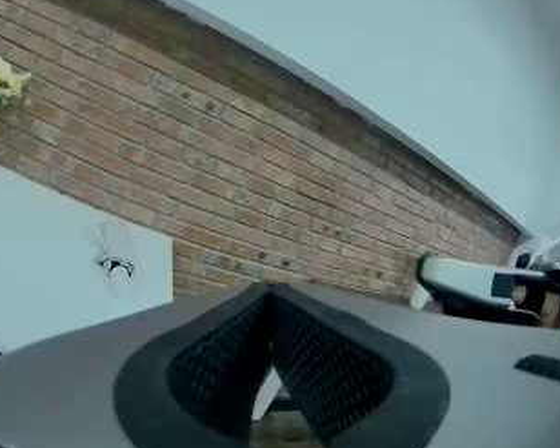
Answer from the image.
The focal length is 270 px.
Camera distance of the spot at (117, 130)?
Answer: Close to 71.0 cm.
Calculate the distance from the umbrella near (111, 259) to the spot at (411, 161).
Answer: Just about 122.4 cm.
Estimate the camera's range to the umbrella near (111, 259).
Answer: 51.6 cm or so.
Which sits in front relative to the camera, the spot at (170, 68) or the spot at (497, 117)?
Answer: Looks like the spot at (170, 68).
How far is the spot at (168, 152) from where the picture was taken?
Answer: Around 79.1 cm.
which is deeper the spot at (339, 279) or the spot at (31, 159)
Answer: Looks like the spot at (339, 279).
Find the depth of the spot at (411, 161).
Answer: The camera is 119.4 cm from the spot at (411, 161).
